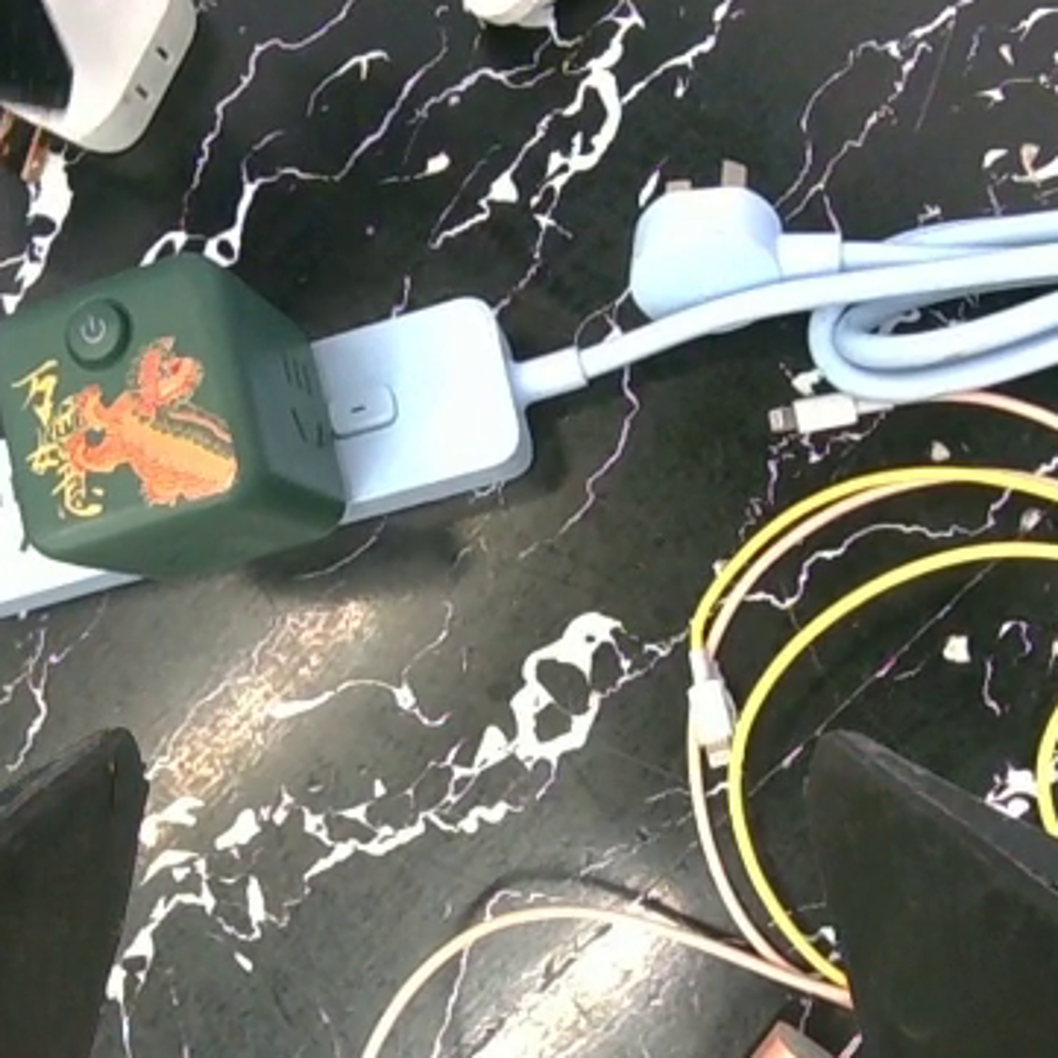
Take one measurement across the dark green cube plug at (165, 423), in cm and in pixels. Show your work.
Actual span: about 6.7 cm
Opposite edges: (134, 271), (196, 569)
Apparent span = sqrt((196 - 134)^2 + (569 - 271)^2) = 304 px
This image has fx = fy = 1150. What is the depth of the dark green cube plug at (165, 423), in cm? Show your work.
Depth = focal length * actual span / apparent span = 1150 * 6.7 / 304 = 25.3 cm
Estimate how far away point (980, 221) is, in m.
0.273
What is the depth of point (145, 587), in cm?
33.0
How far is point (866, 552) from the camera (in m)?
0.286
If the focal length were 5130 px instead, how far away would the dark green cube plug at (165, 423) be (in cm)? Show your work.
Depth = focal length * actual span / apparent span = 5130 * 6.7 / 304 = 113.1 cm
